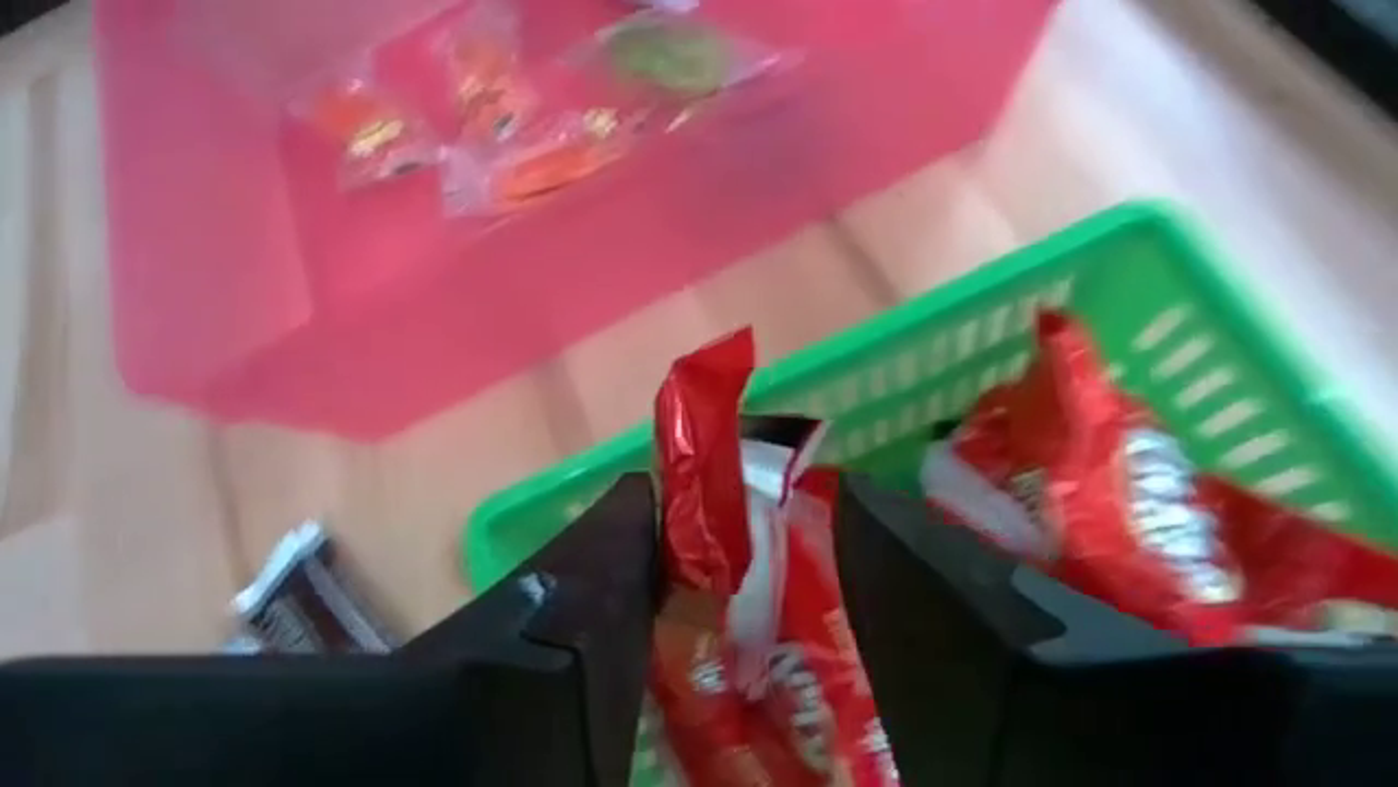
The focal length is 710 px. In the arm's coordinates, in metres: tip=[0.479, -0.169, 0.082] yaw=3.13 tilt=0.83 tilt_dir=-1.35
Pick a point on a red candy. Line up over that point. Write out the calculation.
Red candy: pixel (704, 473)
Spot straight below the gripper: (764, 510)
Gap right in the picture ≈ -0.006 m
Gap up in the picture ≈ 0.002 m
Picture right, in the arm's axes = (cos(yaw), sin(yaw)) = (cos(3.13), sin(3.13)) = (-1.000, 0.012)
Picture up, in the arm's axes = (-sin(yaw), cos(yaw)) = (-0.012, -1.000)
Move = gap right × picture right + gap up × picture up = -0.006 × (-1.000, 0.012) + 0.002 × (-0.012, -1.000) = (0.006, -0.002) m
Target = tip + move = (0.479, -0.169) + (0.006, -0.002) = (0.485, -0.171) m
Length of the move = √(0.006² + (-0.002)²) = 0.006 m
Lined up already (within 0.02 m)? 0.006 < 0.02, so yes
